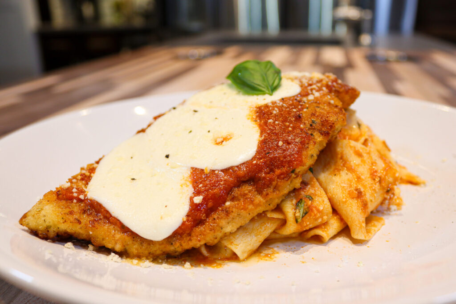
What's the camera depth reading for the point at (x=85, y=233)? [inches] No need to be exact. Write numbers in words. -> Ten inches
Pick the farther one: the green herb garnish seen at (x=255, y=77) or the breaded chicken cutlet. -> The green herb garnish
Please give distance of the point at (x=85, y=233) from the green herb garnish seen at (x=255, y=77). [inches] No need to be exact. Write numbers in words. -> Five inches
the chicken parmesan or the point at (x=110, y=131) nearer to camera -> The chicken parmesan
What depth does the camera see the melted mozzarella cheese at? [inches] No need to be exact. Write numbers in words. -> Eleven inches
How much distance separates the camera from the pappardelle pasta? [inches] No need to be exact. Write numbers in words. -> Twelve inches
how far is the pappardelle pasta seen at (x=329, y=196) from the breaded chicken cutlet seen at (x=220, y=194) in real life
[inches] No need to be exact. Write numbers in words. -> Three inches
i need the depth for the point at (x=111, y=133)
[inches] No need to be exact. Write numbers in words. -> Fifteen inches
